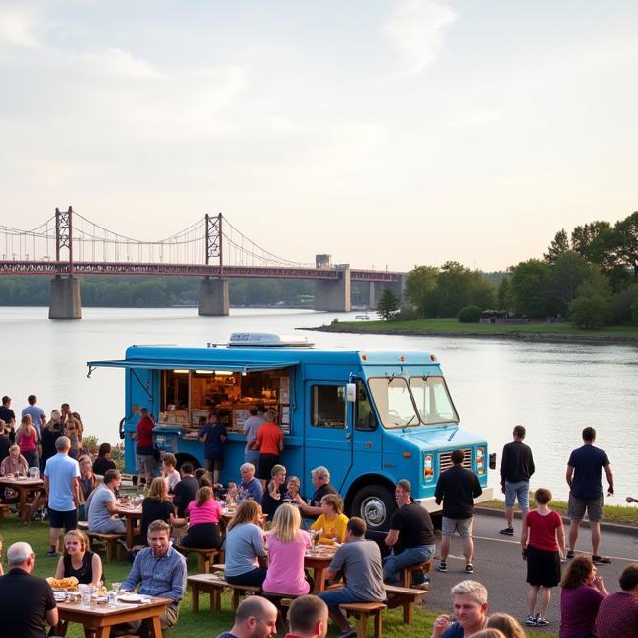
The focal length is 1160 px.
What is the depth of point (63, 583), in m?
9.664
